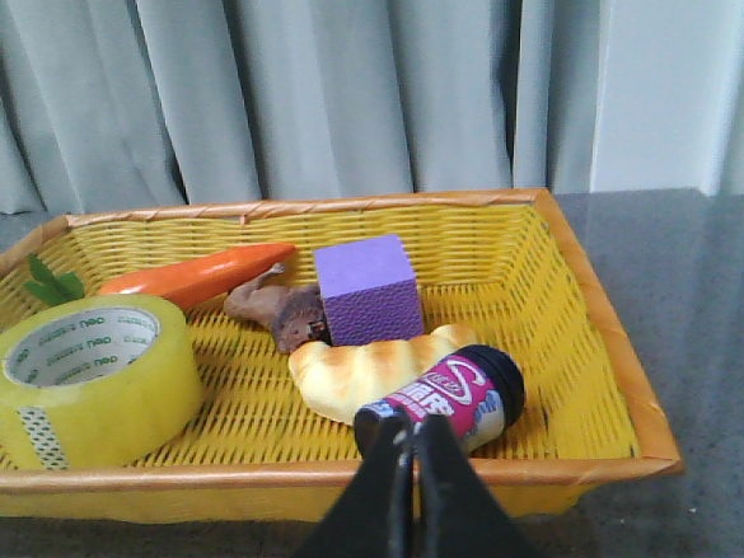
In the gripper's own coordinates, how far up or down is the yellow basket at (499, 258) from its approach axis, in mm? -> 74 millimetres down
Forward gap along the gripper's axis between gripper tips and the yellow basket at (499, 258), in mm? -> 353 millimetres
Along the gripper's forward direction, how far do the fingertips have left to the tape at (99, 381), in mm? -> 193 millimetres
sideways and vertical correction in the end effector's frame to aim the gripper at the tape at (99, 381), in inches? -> 6.3 inches to the left, 3.5 inches down
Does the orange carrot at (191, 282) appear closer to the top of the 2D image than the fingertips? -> Yes
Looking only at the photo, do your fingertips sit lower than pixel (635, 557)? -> No
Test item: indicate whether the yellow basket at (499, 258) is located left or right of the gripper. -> Right
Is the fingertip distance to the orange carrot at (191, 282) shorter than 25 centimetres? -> No
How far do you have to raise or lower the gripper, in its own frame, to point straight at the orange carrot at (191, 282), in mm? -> 83 millimetres down
